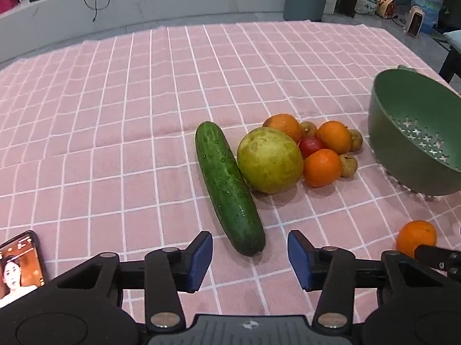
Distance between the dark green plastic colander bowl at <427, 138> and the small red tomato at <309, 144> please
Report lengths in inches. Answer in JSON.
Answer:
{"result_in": 8.9}
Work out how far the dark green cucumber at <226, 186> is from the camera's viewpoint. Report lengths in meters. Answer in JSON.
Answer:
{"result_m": 0.257}
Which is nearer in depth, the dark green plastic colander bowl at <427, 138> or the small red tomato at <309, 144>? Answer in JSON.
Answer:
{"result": "small red tomato"}
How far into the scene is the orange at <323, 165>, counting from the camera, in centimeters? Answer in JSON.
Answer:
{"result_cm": 28.5}
